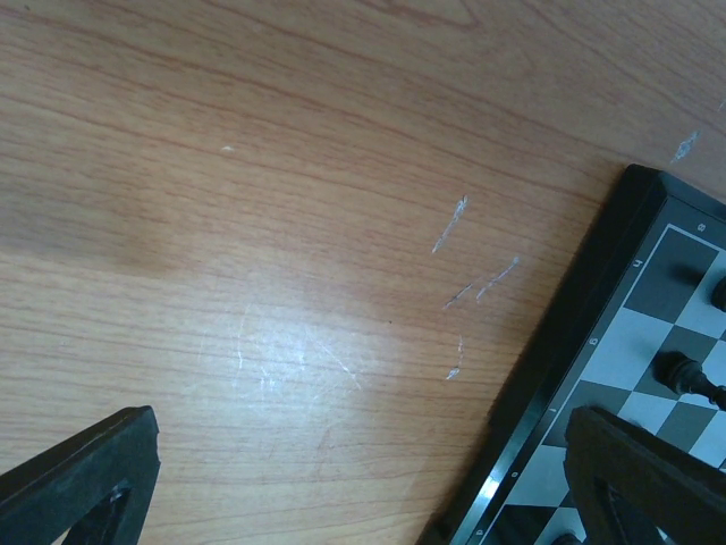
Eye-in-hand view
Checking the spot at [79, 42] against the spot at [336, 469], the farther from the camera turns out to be the spot at [336, 469].
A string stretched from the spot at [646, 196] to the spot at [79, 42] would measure 6.7 inches.
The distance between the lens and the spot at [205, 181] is 4.7 inches.
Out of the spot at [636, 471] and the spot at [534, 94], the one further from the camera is the spot at [534, 94].
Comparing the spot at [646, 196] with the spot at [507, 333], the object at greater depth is the spot at [507, 333].
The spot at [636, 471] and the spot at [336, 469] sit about 4.8 inches from each other.
